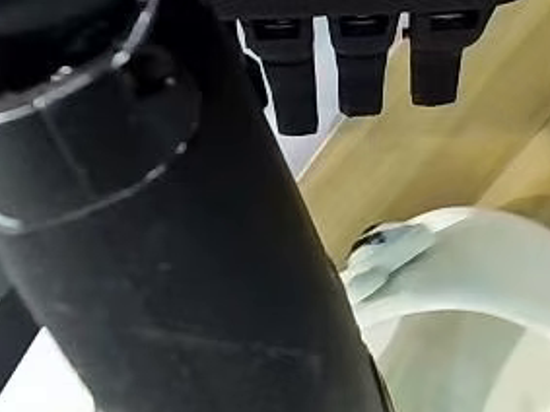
Is the separation between the spot at pixel x=333, y=321 and the camera under 2.9 centimeters?
No.
Judging from the image, how far is the spot at pixel x=201, y=344 from the spot at pixel x=214, y=393? Give it in centimeters. Tell me briefly.
~0.7 centimeters
Please determine how far apart the spot at pixel x=84, y=341 and the spot at pixel x=333, y=321 are. Give it in centimeters. Tell me briefly.
2.8 centimeters
Are the camera and the spot at pixel x=4, y=103 separated by more than 3.9 centimeters?
Yes.
Find the depth of the spot at pixel x=197, y=306. Give it in centimeters. Tell me briefly.
Roughly 6.3 centimeters.
What's the range from the camera to the spot at pixel x=278, y=339? Give it in centimeters. Answer in a sentence.
I'd say 6.7 centimeters.
Estimate the distance from the camera to the spot at pixel x=214, y=393. Give it in centimeters. Tell me briefly.
6.9 centimeters or so.
